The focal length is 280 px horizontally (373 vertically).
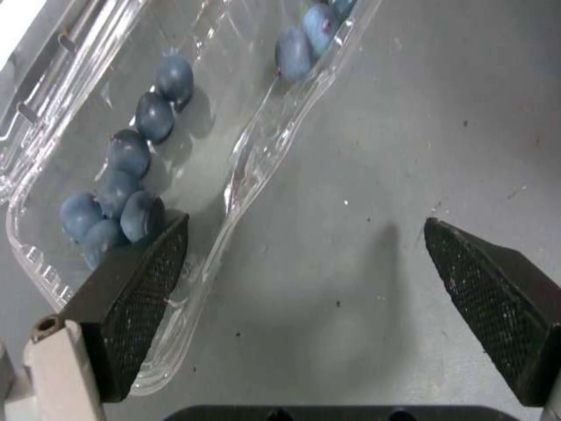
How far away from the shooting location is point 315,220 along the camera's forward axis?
0.474ft

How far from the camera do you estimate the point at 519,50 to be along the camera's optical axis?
0.156 m

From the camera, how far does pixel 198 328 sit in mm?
137

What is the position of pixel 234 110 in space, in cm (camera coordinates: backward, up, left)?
(-15.9, 4.2, 2.6)

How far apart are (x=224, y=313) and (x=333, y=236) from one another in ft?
0.199

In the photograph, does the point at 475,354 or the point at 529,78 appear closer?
the point at 475,354

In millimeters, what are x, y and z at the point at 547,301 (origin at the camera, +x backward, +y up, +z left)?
(-71, -17, -68)

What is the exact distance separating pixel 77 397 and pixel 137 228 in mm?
69

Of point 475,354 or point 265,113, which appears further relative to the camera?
point 265,113

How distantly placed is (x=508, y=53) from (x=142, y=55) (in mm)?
210

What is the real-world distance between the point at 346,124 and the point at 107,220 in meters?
0.125

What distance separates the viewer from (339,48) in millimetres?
163

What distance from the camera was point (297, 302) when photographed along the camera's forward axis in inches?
5.39

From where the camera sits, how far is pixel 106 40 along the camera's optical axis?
17.4 centimetres

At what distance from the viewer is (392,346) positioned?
0.131 metres

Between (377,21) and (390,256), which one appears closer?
(390,256)

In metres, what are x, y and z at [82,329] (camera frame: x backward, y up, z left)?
(-0.069, -0.022, 0.048)

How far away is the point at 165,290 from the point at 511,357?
0.355 feet

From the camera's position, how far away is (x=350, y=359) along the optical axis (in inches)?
5.14

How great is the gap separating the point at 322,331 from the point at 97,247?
0.346ft

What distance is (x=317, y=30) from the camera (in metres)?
0.145
